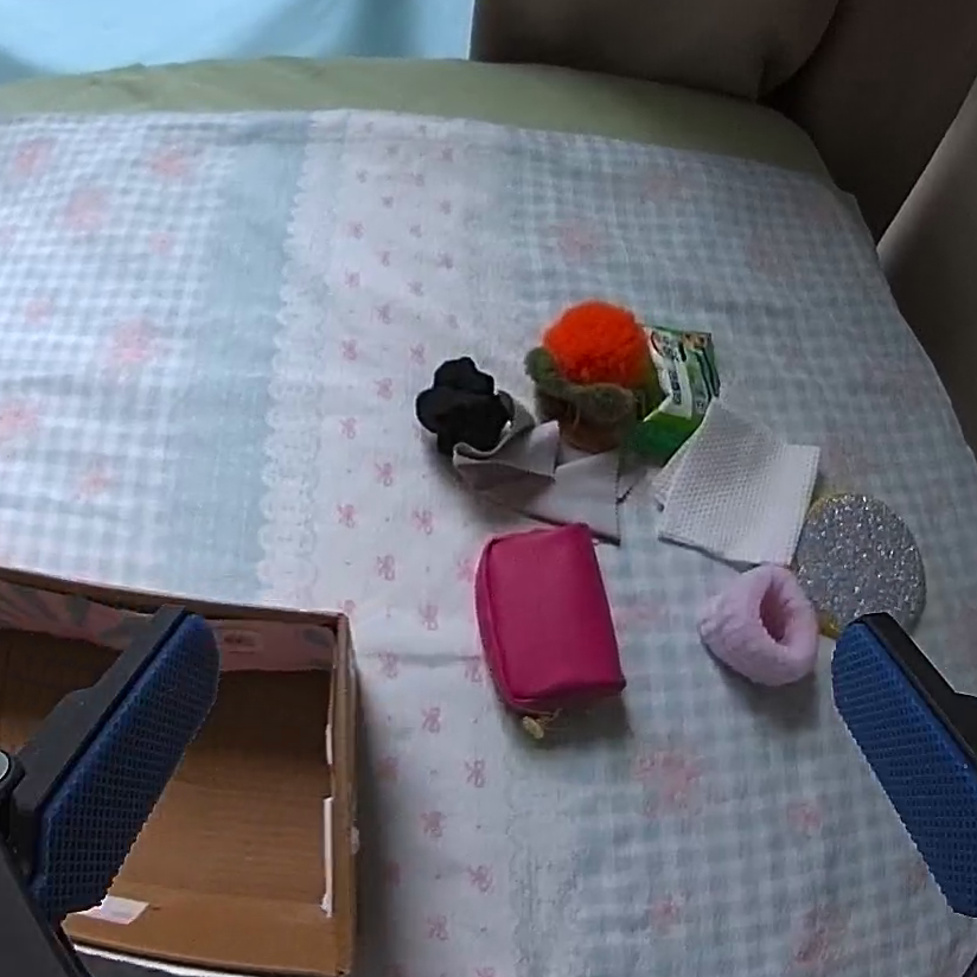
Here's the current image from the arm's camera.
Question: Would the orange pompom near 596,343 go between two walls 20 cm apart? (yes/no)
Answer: yes

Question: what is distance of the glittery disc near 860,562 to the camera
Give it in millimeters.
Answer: The camera is 458 mm from the glittery disc near 860,562.

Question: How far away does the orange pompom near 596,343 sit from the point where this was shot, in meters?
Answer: 0.460 m.

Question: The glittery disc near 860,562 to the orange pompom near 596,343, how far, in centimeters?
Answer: My estimate is 23.5 cm.

